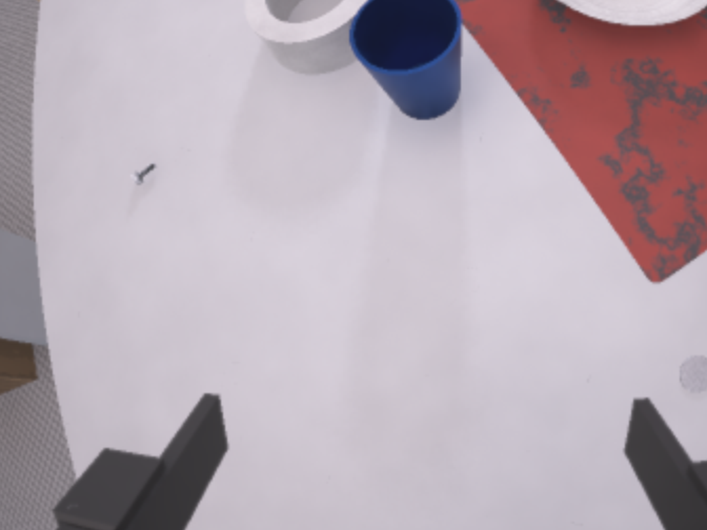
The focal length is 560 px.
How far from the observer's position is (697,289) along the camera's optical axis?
32.2 cm

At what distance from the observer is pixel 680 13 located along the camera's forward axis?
1.105 ft

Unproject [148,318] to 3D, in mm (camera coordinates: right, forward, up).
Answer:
(-168, 440, -45)

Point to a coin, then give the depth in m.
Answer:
(697, 373), 0.310 m

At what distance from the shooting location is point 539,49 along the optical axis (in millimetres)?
389

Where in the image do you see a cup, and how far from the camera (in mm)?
(411, 41), 388 mm

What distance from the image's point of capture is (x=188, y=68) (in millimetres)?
485

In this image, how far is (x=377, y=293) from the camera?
38.8 cm

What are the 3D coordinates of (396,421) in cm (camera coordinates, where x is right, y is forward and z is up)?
(2.7, 36.6, -10.5)

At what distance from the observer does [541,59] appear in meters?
0.39

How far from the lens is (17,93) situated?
5.546ft

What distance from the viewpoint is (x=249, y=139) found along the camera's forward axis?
0.45 metres
